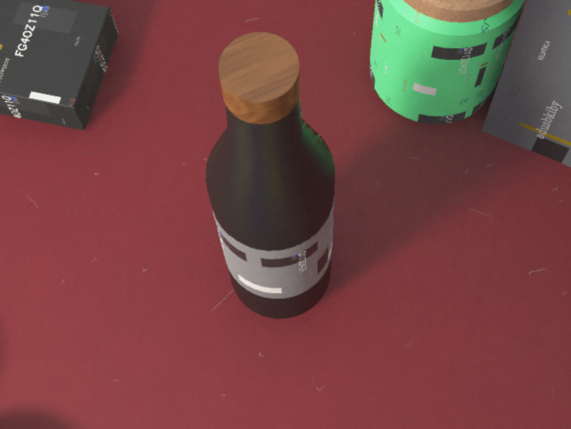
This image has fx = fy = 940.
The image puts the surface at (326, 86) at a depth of 609mm.
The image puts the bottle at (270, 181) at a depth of 398mm.
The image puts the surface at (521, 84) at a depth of 529mm.
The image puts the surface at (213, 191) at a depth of 425mm.
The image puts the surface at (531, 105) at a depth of 542mm.
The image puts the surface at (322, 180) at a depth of 419mm.
